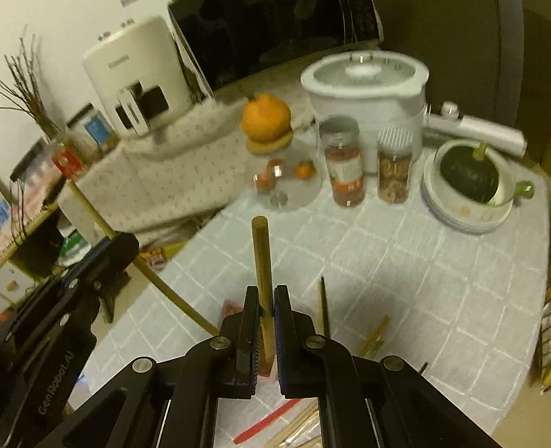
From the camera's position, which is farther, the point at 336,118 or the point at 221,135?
the point at 221,135

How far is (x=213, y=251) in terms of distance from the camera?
45.3cm

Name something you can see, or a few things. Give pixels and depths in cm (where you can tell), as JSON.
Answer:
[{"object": "bowl", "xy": [463, 208], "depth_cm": 28.7}, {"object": "white cooker", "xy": [364, 83], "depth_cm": 34.2}, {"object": "red utensil", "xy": [266, 421], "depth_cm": 25.0}, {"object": "holder", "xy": [229, 307]}, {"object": "grey tiled table", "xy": [430, 268], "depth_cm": 31.2}, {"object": "glass jar", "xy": [284, 181]}]

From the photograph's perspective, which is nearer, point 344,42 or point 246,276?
point 246,276

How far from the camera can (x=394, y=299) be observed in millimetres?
305

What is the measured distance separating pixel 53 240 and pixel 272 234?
0.92 meters

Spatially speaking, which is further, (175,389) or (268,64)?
(268,64)

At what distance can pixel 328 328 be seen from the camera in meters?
0.31

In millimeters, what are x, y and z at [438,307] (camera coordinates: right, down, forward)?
(221, 111, 276)

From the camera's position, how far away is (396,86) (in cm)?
30.3

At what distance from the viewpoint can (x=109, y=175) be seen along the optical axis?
0.58 metres

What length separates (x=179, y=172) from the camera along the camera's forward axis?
640mm

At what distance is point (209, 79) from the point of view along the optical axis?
18.25 inches

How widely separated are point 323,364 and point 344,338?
0.863ft

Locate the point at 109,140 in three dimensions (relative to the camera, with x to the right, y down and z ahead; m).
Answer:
(-0.450, -0.232, 0.555)

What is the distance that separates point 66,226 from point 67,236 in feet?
0.13

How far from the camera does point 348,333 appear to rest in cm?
29.9

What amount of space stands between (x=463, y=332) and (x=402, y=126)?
0.32 metres
